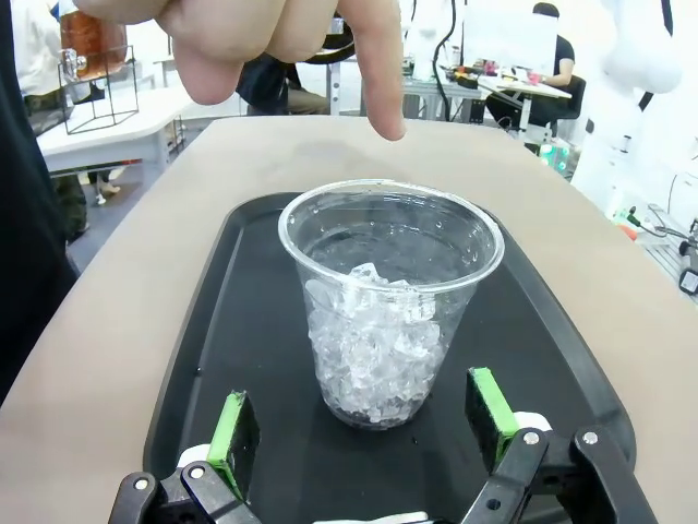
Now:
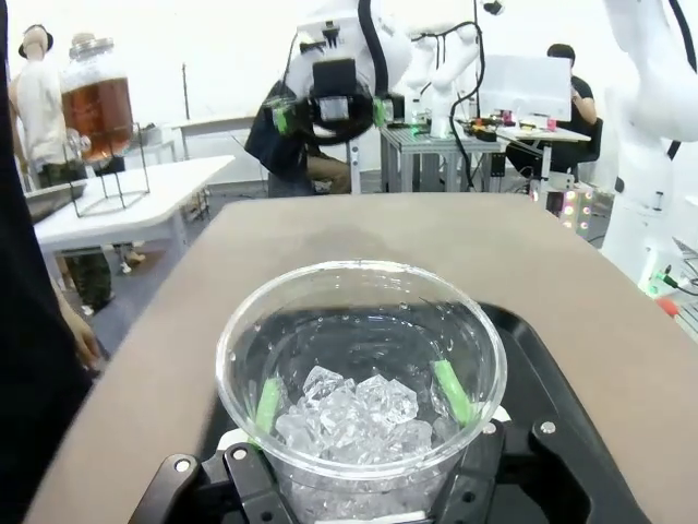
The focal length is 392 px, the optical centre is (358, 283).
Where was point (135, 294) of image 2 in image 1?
[110, 221]
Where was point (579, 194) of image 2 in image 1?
[556, 149]
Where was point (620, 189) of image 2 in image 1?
[590, 130]
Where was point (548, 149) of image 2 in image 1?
[528, 101]
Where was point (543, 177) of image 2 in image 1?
[521, 128]
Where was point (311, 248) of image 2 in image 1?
[299, 154]
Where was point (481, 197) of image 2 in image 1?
[459, 126]
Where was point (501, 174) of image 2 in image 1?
[479, 121]
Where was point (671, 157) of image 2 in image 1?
[642, 108]
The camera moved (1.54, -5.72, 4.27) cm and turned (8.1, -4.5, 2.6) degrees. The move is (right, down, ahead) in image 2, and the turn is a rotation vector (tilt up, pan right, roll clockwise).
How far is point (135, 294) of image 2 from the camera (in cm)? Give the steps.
In image 1: (110, 221)
Lens distortion: too large to triangulate
Depth by eye ≈ 218.6 cm
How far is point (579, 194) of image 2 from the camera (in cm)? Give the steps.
In image 1: (556, 149)
Lens distortion: too large to triangulate
Depth by eye ≈ 238.6 cm
